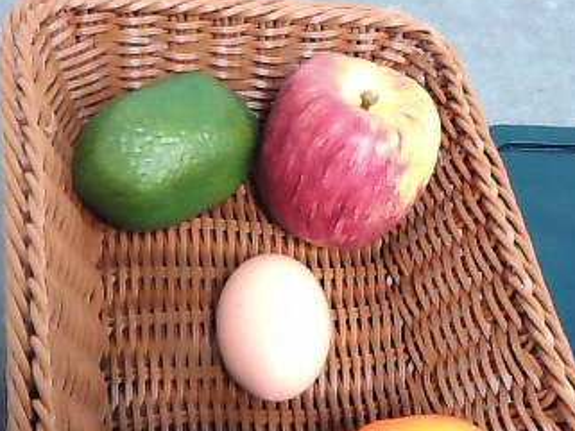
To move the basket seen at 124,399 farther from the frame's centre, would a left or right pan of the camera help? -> Right.
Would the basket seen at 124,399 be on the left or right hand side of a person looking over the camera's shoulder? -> Left.
